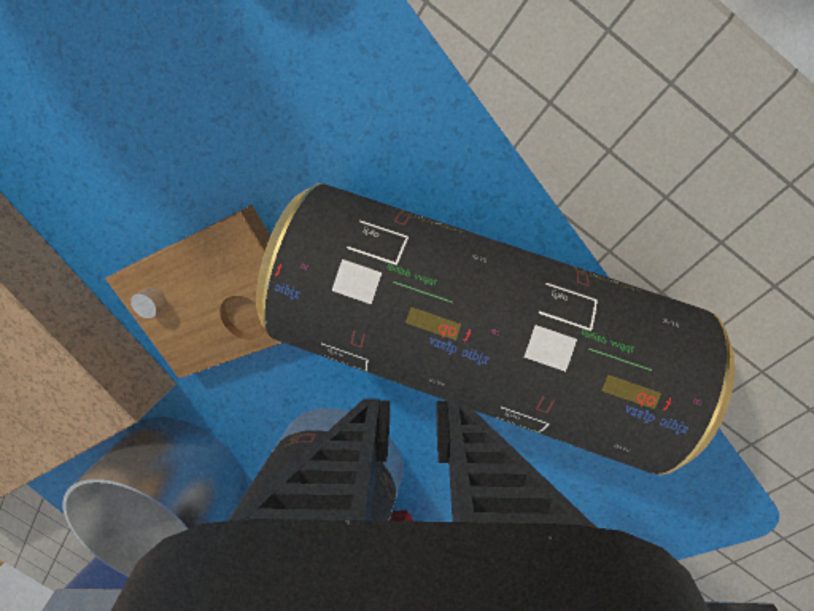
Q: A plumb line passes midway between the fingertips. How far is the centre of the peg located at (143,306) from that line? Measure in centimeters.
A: roughly 12.6 cm
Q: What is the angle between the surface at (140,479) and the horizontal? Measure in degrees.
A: roughly 90 degrees
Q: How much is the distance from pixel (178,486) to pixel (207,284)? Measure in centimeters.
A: roughly 9.8 cm
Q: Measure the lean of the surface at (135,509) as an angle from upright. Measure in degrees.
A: roughly 0 degrees
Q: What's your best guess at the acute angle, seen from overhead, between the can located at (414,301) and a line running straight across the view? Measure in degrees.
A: roughly 15 degrees
